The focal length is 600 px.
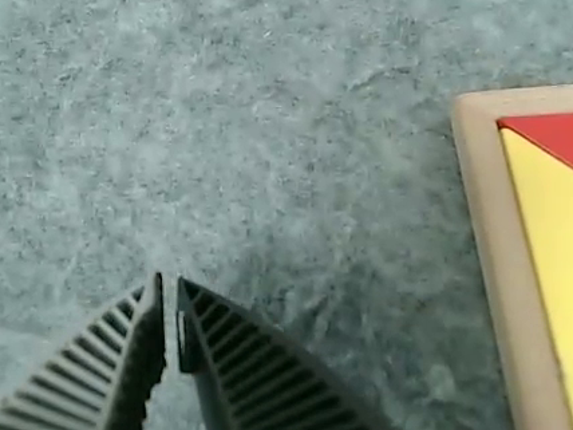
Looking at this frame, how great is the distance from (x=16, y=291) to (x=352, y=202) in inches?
3.96

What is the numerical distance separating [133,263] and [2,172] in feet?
0.168

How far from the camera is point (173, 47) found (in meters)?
0.195

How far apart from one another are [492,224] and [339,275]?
0.043 meters

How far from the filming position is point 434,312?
0.170 m

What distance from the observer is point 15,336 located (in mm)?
165

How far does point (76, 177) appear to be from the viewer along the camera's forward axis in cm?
17.9

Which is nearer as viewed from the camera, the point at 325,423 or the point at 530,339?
the point at 325,423

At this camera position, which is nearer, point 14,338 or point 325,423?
point 325,423

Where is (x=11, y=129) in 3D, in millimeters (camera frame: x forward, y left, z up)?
(183, 87, 27)

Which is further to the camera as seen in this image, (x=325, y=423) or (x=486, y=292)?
(x=486, y=292)

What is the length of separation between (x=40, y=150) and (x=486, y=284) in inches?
5.37

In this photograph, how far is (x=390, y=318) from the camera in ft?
0.554

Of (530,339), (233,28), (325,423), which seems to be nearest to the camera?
(325,423)

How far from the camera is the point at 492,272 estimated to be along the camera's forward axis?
0.168 m

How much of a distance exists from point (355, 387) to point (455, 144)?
3.03 inches

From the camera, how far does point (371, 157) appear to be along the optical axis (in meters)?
0.184

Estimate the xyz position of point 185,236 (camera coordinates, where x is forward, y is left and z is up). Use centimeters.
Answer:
(17.5, 2.9, -0.6)

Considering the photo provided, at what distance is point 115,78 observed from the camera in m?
0.190

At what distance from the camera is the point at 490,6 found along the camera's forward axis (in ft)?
0.663

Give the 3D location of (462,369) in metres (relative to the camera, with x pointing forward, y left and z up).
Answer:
(0.165, -0.045, -0.040)

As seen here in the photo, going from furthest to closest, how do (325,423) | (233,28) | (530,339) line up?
(233,28) → (530,339) → (325,423)
